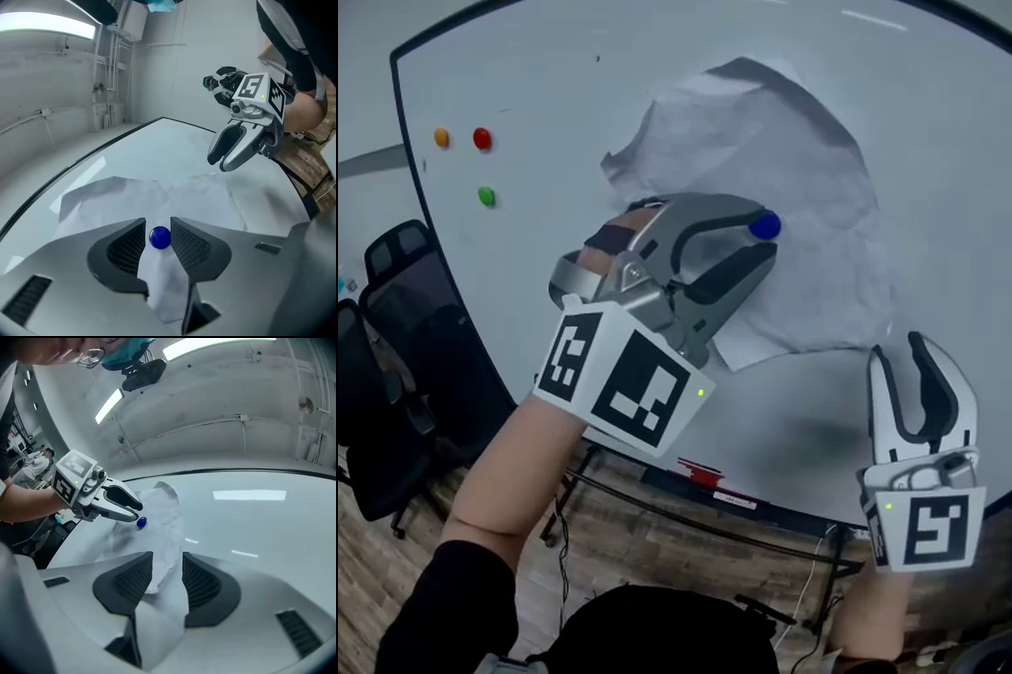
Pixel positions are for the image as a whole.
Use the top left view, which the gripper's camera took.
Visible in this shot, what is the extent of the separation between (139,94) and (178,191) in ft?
8.015

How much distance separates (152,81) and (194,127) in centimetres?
193.5

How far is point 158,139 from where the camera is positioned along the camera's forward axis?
346 millimetres

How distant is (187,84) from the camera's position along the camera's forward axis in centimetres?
155.7

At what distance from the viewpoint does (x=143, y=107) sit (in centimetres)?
198.8

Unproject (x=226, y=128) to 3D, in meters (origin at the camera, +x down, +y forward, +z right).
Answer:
(-0.083, 0.188, 0.125)

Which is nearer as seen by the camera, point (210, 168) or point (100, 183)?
point (100, 183)

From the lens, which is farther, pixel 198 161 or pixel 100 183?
pixel 198 161

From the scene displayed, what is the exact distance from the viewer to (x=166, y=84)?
163.4 cm

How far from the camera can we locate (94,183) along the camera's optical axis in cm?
15.2

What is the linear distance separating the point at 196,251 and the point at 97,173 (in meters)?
0.210

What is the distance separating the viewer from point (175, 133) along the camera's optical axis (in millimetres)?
424

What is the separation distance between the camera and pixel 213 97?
1.551 m

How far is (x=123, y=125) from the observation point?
1.925 meters

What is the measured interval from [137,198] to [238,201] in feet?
0.721

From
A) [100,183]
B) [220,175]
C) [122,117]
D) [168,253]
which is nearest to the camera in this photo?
[168,253]

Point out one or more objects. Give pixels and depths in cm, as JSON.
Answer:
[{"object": "magnet", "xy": [160, 236], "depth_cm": 11.7}, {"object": "paper", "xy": [144, 193], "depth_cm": 16.8}]

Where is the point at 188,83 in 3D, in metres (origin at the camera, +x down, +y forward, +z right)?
(-1.590, 1.542, 0.414)
